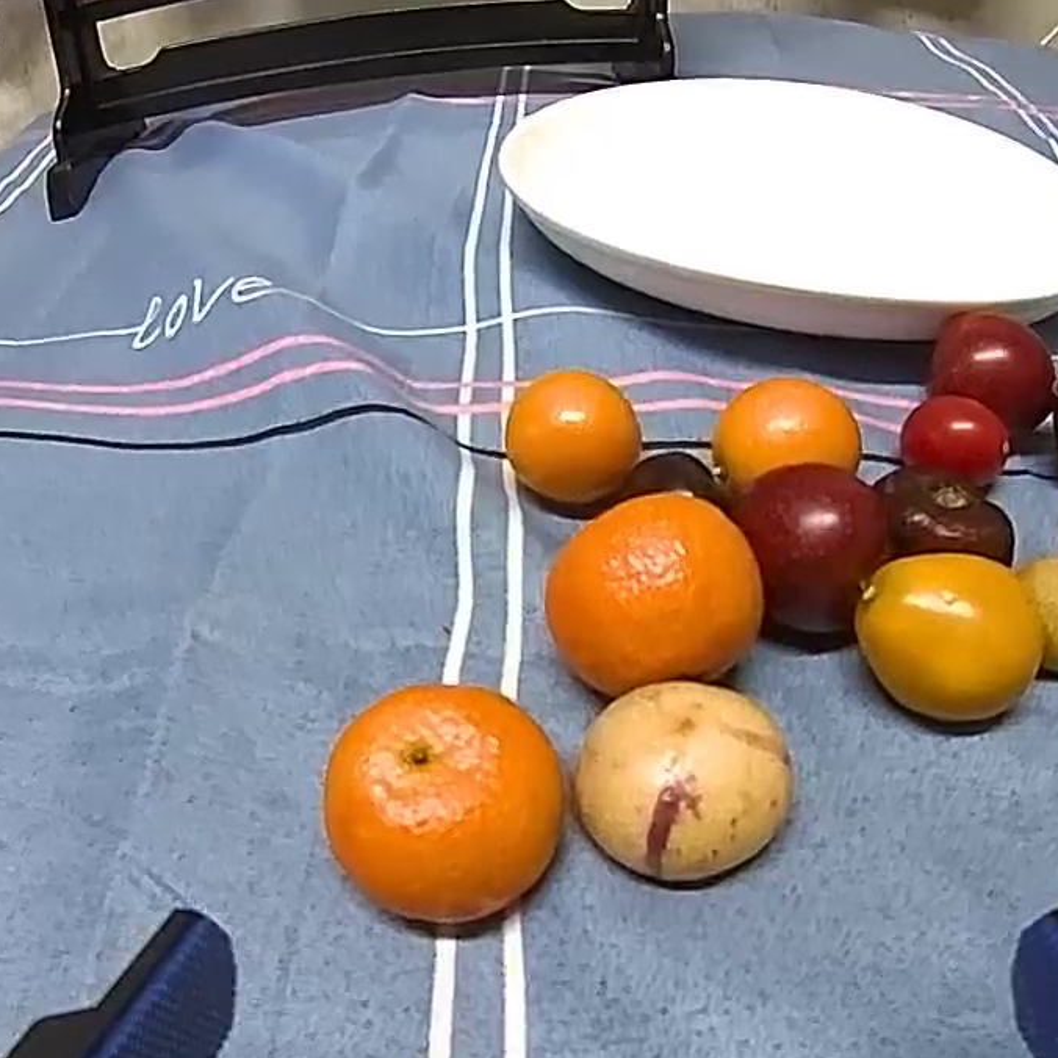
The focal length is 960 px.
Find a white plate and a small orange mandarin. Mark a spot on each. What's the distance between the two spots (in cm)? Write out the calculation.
White plate: at (762, 202), depth ~ 38.7 cm
Small orange mandarin: at (442, 788), depth ~ 16.2 cm
Gap across the image ~ 23.6 cm
Depth gap = 38.7 - 16.2 = 22.5 cm
Total distance = sqrt(gap across the image**2 + depth gap**2) = sqrt(23.6**2 + 22.5**2) = 32.6 cm
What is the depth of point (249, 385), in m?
0.287
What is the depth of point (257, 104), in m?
0.491
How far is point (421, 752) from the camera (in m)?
0.165
